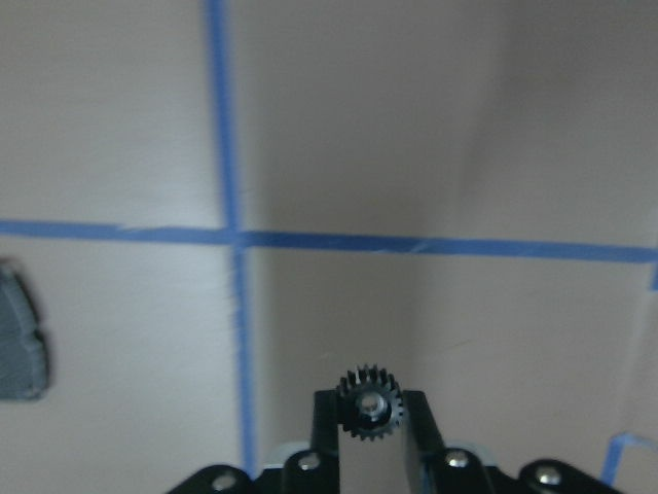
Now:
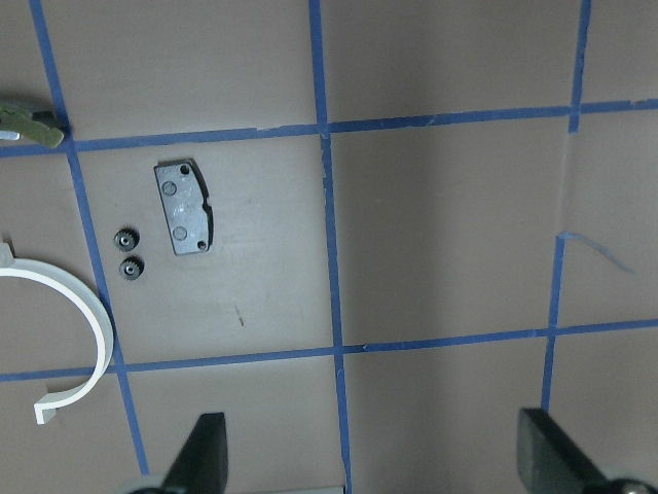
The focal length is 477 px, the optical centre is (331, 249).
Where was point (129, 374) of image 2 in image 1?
out of view
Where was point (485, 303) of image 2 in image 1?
hidden
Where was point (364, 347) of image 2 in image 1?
out of view
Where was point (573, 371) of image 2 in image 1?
out of view
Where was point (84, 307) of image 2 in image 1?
out of view
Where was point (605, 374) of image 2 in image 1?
out of view
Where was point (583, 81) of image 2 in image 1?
out of view
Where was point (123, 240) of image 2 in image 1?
out of view
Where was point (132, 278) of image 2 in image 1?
out of view
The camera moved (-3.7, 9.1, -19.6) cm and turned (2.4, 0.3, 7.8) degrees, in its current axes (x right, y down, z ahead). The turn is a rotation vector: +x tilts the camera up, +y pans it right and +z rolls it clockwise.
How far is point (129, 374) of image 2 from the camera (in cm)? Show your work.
Match in image 1: out of view, so can't triangulate
Depth by eye ≈ 51.3 cm
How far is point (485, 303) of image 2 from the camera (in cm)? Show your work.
Match in image 1: hidden, so can't triangulate
Depth by eye ≈ 50.8 cm
